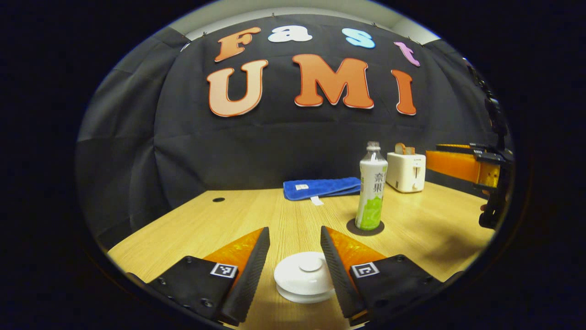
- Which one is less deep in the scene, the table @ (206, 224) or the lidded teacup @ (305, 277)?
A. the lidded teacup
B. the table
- A
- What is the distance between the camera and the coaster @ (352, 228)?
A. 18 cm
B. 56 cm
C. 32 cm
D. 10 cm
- C
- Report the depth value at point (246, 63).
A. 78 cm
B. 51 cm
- B
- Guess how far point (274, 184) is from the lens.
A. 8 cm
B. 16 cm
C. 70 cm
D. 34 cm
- C
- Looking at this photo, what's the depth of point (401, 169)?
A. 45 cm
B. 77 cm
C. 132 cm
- A
